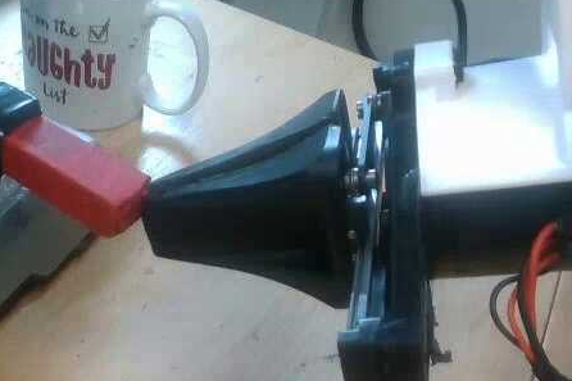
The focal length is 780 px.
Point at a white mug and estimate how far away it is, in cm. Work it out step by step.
Location: (90, 14)
Edges: (23, 46), (208, 46)
Size in the image = 208 - 23 = 185 px
True size ≈ 11.5 cm
Depth = focal length * true size / size in the image = 780 * 11.5 / 185 = 48.5 cm
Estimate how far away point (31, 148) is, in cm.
25.2
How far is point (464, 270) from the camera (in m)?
0.217
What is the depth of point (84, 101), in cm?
49.9
